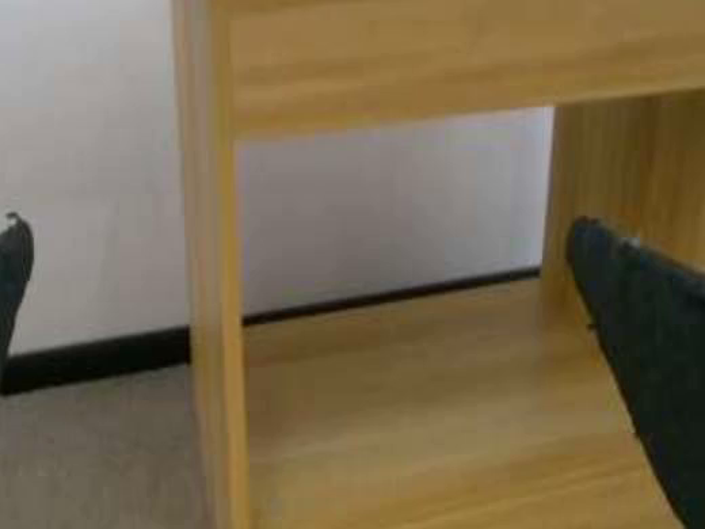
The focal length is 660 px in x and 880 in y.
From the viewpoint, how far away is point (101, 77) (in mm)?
882

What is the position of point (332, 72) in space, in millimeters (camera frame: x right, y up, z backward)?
(-17, 111, -507)

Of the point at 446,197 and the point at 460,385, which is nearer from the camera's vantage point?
the point at 460,385

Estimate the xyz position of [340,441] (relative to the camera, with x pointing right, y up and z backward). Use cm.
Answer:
(-1.6, -14.7, -73.1)

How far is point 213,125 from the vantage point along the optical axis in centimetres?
49.4

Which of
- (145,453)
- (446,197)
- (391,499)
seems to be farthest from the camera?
(446,197)

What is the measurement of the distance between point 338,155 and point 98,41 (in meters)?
0.384

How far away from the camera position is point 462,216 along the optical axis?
114.0 centimetres

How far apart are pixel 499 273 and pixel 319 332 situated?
40.9cm

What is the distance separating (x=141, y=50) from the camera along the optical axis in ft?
2.928

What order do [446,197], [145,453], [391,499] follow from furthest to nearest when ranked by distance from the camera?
[446,197]
[145,453]
[391,499]

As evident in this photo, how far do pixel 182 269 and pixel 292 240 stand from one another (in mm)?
178

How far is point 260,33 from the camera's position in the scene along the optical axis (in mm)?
482

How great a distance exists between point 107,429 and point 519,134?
2.458 feet

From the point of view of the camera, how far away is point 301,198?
40.62 inches

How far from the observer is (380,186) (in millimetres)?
1074

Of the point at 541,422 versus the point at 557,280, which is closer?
the point at 541,422

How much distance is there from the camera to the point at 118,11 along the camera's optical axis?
870 mm

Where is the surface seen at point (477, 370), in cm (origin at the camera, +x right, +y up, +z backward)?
(15.2, -10.0, -85.7)

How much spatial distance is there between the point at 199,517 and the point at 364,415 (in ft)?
0.709

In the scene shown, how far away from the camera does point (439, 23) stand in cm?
52.6

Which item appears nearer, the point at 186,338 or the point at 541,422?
the point at 541,422
